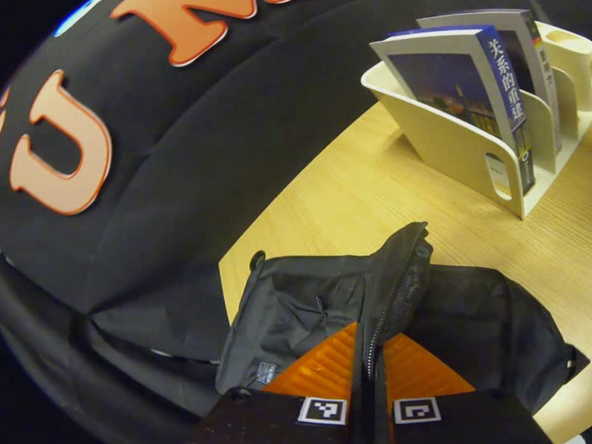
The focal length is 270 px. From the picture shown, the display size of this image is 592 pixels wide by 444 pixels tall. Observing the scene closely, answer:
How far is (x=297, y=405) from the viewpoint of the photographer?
0.209 feet

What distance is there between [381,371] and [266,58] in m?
0.544

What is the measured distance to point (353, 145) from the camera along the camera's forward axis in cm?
54.5

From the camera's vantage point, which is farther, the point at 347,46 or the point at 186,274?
the point at 186,274

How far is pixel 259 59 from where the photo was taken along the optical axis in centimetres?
40.8

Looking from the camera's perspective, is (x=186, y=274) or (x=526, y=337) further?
(x=186, y=274)

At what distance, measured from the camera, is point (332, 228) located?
45.7 cm

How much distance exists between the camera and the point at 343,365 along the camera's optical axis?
9.3 cm

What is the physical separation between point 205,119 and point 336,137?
0.313 metres

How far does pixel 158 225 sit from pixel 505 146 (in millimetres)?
664

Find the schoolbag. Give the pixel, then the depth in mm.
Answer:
(458,317), 202 mm

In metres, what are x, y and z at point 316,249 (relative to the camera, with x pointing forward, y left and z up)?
(0.457, -0.035, -0.056)

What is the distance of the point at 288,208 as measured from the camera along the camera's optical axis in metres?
0.587

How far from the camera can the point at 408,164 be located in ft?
1.342

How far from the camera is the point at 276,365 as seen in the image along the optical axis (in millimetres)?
293

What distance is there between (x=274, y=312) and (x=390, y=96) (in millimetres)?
353

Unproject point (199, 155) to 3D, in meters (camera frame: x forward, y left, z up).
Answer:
(0.505, 0.207, 0.154)

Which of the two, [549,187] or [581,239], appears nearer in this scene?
[581,239]
